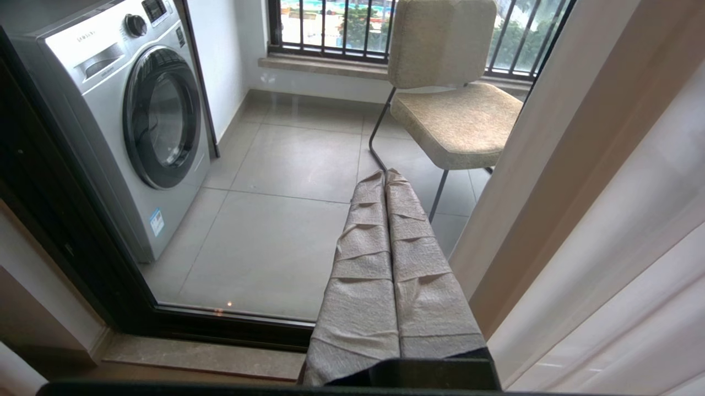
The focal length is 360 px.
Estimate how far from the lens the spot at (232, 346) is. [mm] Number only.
1062

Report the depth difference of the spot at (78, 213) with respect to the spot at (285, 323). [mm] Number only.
-279

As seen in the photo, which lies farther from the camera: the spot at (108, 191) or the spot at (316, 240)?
spot at (316, 240)

